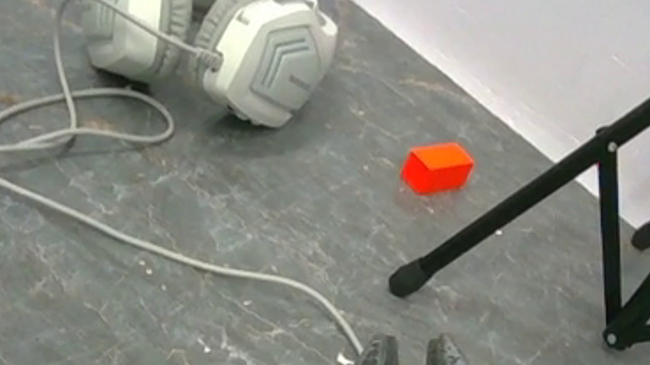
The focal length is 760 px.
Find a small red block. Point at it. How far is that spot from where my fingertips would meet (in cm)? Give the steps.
Where the fingertips would meet: at (412, 347), depth ≈ 15.0 cm
Small red block: at (437, 166), depth ≈ 57.5 cm
Forward = object depth - fingertip depth = 57.5 - 15.0 = 42.5 cm
Right of the fingertips ≈ 1.4 cm
Down from the fingertips ≈ -8.8 cm
Straight-line distance = √(forward² + right² + down²) = √(42.5² + 1.4² + (-8.8)²) = 43.4 cm
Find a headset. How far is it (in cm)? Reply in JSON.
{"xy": [261, 48], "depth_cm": 48.8}
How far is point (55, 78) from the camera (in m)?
0.515
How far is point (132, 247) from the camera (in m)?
0.429
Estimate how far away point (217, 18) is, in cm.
48.3
